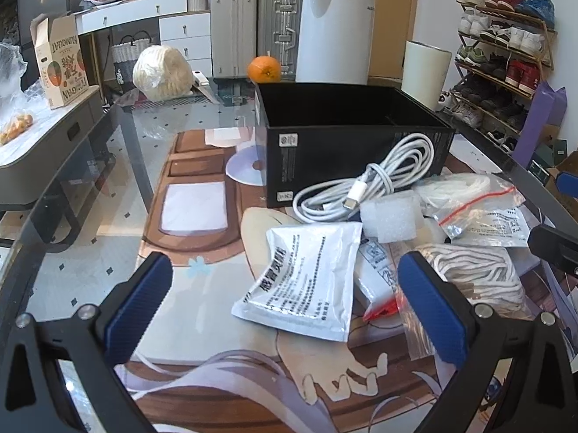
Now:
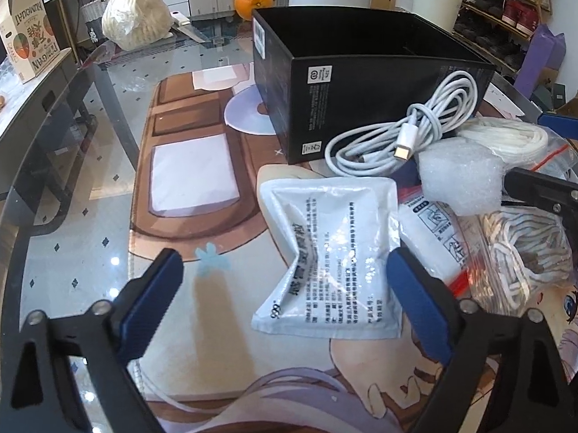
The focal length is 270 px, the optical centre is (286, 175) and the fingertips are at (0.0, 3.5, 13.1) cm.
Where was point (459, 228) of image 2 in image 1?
[392, 260]
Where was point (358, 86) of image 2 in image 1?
[322, 149]
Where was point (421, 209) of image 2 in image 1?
[362, 244]
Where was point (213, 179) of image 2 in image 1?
[209, 213]
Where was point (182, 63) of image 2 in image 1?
[200, 118]
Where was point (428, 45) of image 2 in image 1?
[399, 113]
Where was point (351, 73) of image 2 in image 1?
[315, 139]
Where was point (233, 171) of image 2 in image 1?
[225, 209]
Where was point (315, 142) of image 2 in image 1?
[288, 192]
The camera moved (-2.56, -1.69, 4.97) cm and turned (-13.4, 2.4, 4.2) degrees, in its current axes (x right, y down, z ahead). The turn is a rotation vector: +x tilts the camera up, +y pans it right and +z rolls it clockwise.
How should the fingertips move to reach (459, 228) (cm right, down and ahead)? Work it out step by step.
Same point in image 1: (392, 260)
Lens distortion: too large to triangulate
Depth by eye ≈ 11.7 cm
Right of the camera ≈ 9.0 cm
Down from the camera ≈ 2.8 cm
Offset = (right, down, depth) - fingertips = (9.0, 2.8, 11.7) - (0.0, 3.5, 13.1) = (9.0, -0.7, -1.4) cm
If I closed now, would that point be between the fingertips? no
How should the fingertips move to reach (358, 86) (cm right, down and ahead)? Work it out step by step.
Same point in image 1: (322, 149)
Lens distortion: too large to triangulate
Depth by eye ≈ 14.3 cm
Right of the camera ≈ 4.1 cm
Down from the camera ≈ -5.0 cm
Offset = (right, down, depth) - fingertips = (4.1, -5.0, 14.3) - (0.0, 3.5, 13.1) = (4.1, -8.5, 1.2) cm
If I closed now, would that point be between the fingertips? no
